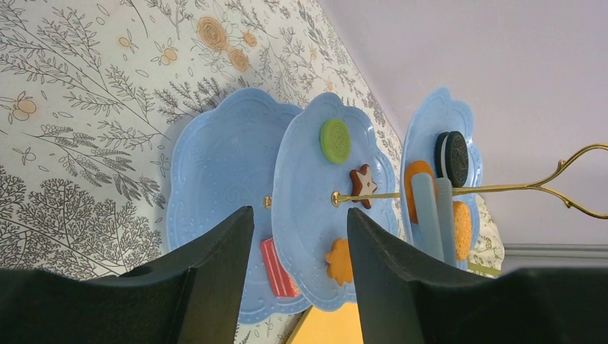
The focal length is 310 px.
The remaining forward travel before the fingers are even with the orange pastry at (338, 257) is 0.038 m.
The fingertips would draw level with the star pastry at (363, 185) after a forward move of 0.121 m.
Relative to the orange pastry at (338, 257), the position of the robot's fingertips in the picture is higher.
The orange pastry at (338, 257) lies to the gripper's right.
